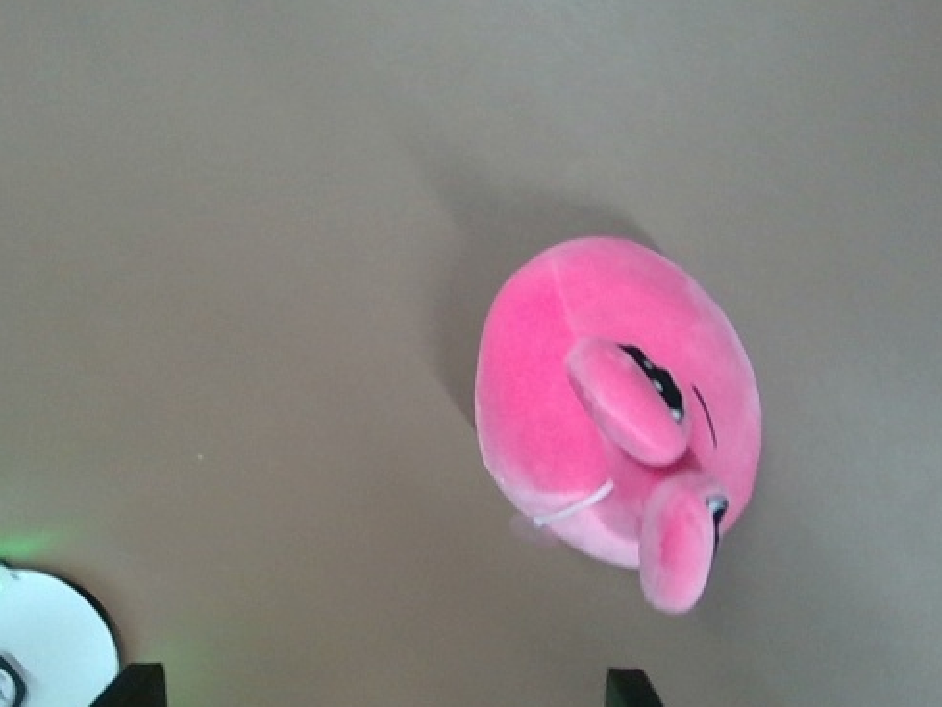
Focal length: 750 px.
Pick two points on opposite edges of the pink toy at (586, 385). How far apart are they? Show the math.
Actual size ≈ 16.6 cm
Endpoints: (487, 322), (751, 491)
Apparent size = √((751 - 487)² + (491 - 322)²) = 313 px
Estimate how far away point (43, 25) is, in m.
0.479
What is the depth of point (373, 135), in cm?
45.0
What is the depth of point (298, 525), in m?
0.541
